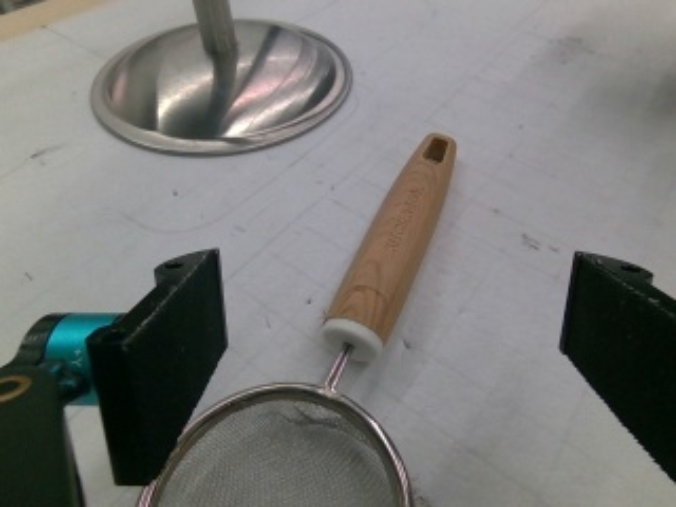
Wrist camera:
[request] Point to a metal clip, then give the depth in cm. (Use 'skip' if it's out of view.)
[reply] skip
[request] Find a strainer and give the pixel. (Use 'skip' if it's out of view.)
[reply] [379, 288]
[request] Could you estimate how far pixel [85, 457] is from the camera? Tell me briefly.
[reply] Maybe 12.7 cm.
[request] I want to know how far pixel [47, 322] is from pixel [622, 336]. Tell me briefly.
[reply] Close to 10.2 cm.
